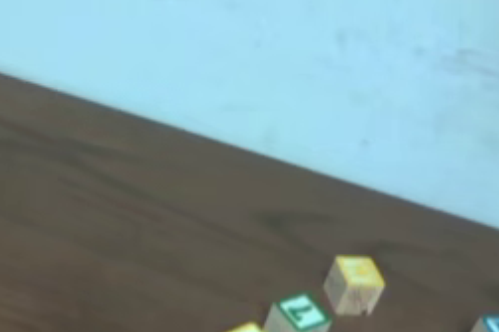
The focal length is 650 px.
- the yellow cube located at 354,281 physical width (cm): 4
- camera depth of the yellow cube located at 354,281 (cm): 46
